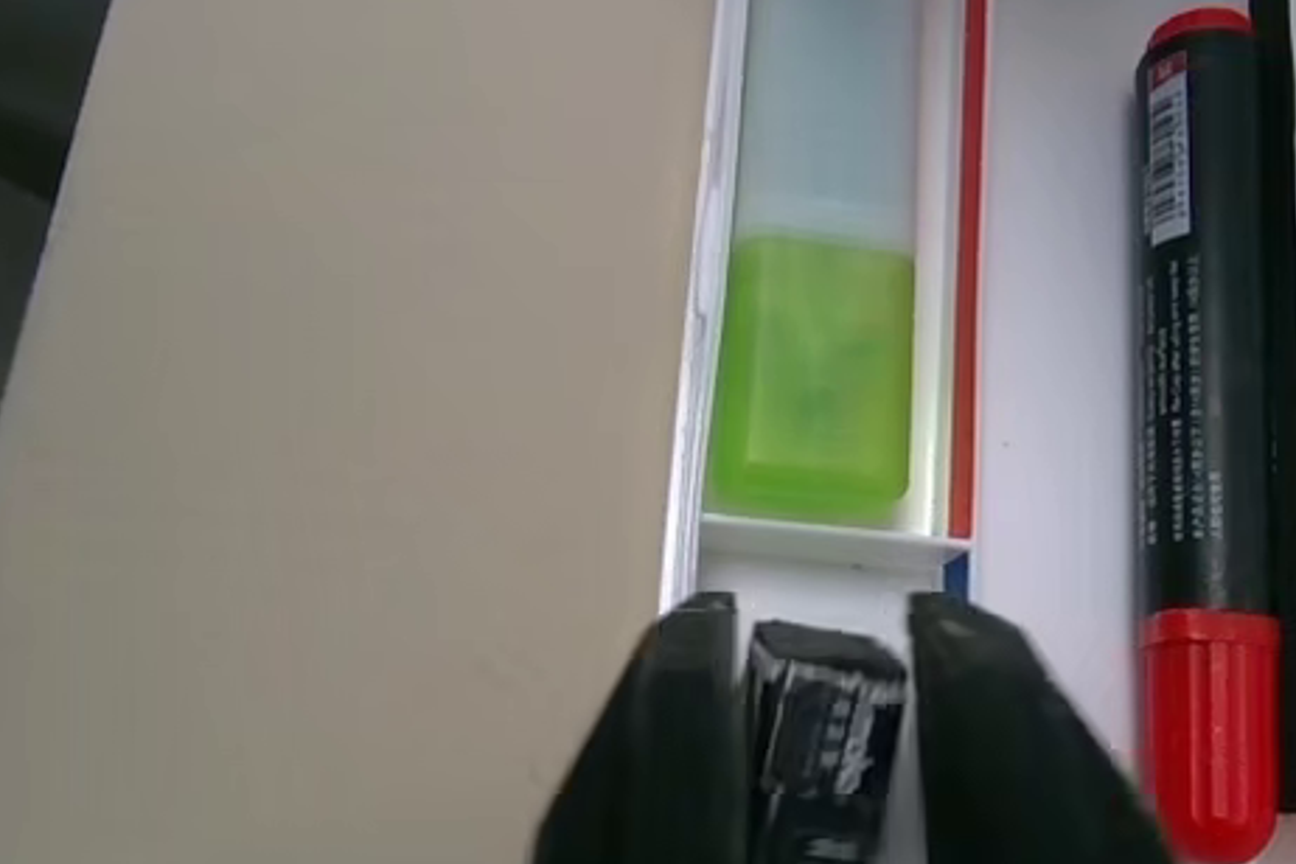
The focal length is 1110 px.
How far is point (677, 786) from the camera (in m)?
0.090
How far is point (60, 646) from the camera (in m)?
0.143
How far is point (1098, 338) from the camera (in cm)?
16.3
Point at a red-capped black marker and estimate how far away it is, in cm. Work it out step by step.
Position in the image: (1210, 640)
Edges: (1141, 438), (1270, 436)
Apparent size = √((1270 − 1141)² + (438 − 436)²) = 129 px
Real size ≈ 1.7 cm
Depth = focal length × real size ÷ apparent size = 1110 × 1.7 ÷ 129 = 14.6 cm
